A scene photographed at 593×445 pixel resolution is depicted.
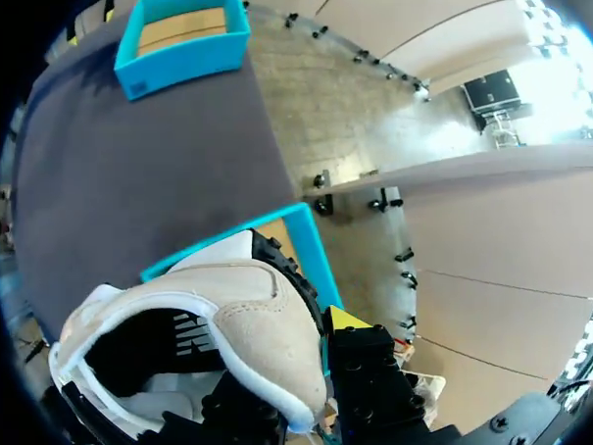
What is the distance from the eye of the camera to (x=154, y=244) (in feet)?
1.207

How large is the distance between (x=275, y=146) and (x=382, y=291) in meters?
1.631

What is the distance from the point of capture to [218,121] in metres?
0.417

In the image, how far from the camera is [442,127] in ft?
7.119

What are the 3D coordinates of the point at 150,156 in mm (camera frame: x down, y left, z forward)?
(-149, 328, 359)

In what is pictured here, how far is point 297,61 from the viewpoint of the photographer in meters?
1.314

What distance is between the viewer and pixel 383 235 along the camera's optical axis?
163.0 centimetres

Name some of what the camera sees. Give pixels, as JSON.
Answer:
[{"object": "shoe", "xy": [257, 309]}]

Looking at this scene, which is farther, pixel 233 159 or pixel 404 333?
pixel 404 333

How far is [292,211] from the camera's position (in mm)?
340

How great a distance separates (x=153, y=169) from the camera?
0.364 m

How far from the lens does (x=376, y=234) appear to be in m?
1.598

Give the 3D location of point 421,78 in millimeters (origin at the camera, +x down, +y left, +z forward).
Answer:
(-1947, -1592, 1860)

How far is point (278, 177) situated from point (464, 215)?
4.350ft

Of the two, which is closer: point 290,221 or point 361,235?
point 290,221

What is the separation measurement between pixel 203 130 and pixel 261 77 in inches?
45.67

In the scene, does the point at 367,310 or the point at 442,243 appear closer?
the point at 442,243

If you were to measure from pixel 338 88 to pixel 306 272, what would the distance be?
163.5cm
